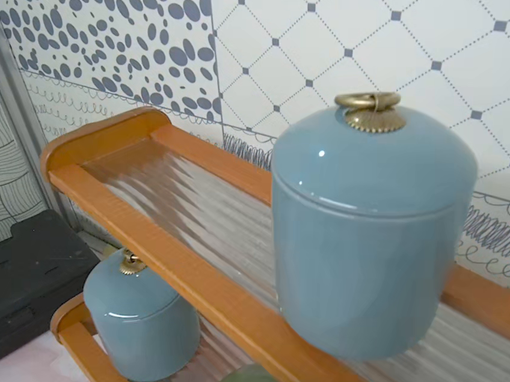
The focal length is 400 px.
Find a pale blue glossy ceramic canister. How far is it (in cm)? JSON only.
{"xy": [374, 173], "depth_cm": 13.0}
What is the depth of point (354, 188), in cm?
12.9
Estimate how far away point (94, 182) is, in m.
0.282
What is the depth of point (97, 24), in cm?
45.7
